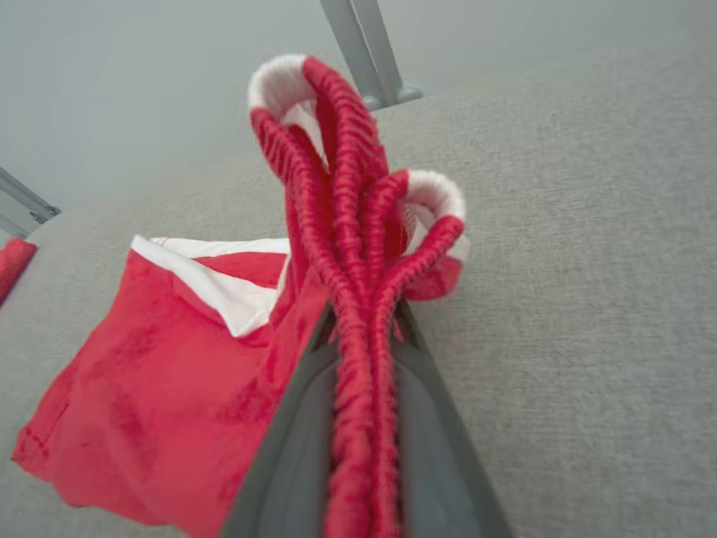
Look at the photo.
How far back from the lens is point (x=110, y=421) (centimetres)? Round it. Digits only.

17

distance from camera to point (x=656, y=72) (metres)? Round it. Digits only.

0.22

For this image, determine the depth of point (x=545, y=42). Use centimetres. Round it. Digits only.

49

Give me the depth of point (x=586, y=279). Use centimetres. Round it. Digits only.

16

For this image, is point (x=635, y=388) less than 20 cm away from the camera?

Yep

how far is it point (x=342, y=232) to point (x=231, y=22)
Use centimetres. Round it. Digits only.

61

